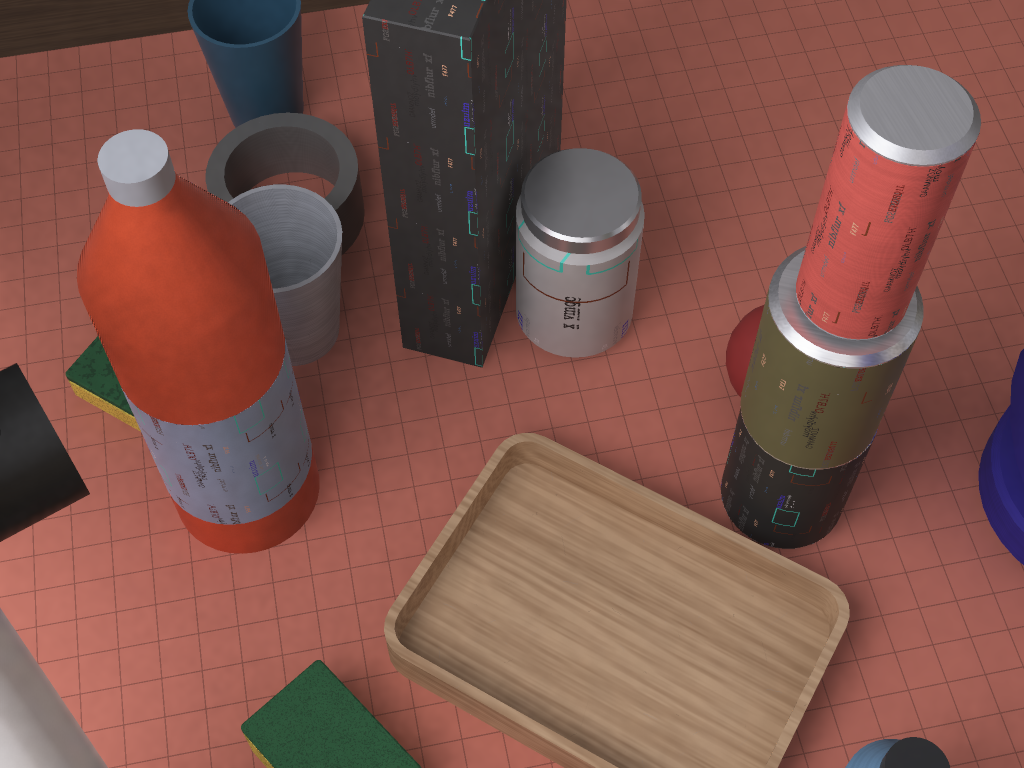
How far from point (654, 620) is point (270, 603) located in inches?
8.83

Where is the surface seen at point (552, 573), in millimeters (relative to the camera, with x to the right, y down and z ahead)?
(24, 112, 852)

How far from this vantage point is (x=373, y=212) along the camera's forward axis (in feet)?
3.27

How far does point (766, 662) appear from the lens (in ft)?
2.70

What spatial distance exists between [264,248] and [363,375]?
0.10m

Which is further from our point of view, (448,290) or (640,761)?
(448,290)

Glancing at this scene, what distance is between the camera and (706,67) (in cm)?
106.5

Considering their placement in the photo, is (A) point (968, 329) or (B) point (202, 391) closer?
(B) point (202, 391)

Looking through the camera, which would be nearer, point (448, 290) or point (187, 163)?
point (448, 290)

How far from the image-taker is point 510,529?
867mm

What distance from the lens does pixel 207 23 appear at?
3.222 ft

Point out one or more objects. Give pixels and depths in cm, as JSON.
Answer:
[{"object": "can", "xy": [819, 379], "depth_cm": 69.0}, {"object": "cup", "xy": [253, 66], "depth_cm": 95.5}]

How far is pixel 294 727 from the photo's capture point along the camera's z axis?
0.77 m

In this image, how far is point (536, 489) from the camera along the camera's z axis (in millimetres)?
881

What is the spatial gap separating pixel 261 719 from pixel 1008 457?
0.46 meters

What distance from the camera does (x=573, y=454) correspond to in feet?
2.83

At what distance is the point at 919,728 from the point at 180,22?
1798 mm

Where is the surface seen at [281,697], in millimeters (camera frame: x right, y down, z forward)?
(-123, 168, 774)
